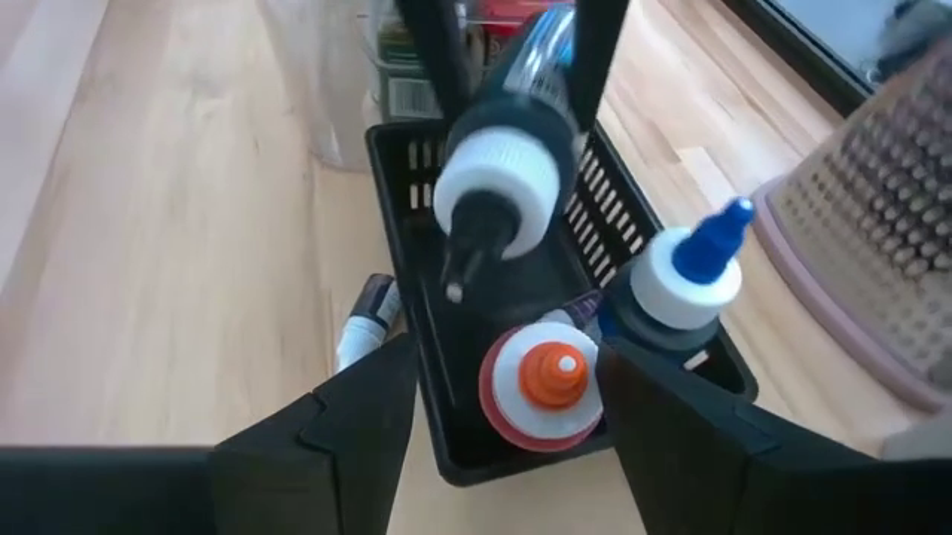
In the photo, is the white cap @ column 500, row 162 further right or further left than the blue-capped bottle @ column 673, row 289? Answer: Left
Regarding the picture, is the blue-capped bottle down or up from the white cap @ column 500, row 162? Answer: Down
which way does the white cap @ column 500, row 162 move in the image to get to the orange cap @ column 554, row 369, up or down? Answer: Down
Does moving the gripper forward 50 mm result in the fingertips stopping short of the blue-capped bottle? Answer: No
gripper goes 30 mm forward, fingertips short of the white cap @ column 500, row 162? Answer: No
